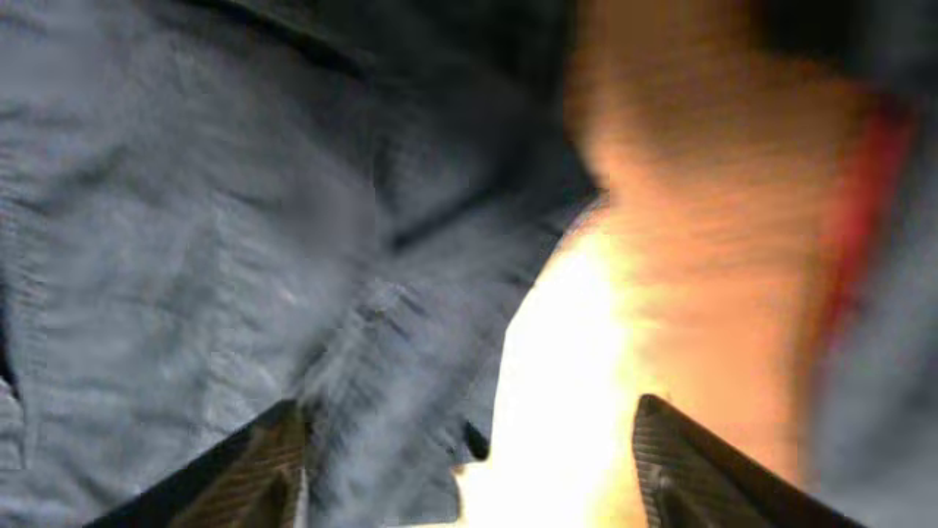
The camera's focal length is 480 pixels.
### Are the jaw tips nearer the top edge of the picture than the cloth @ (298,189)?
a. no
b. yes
a

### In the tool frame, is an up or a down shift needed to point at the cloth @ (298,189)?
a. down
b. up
b

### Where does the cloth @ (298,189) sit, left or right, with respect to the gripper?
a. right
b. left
b

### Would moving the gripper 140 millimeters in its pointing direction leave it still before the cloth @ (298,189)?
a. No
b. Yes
a

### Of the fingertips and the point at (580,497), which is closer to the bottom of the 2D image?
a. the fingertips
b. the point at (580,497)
b

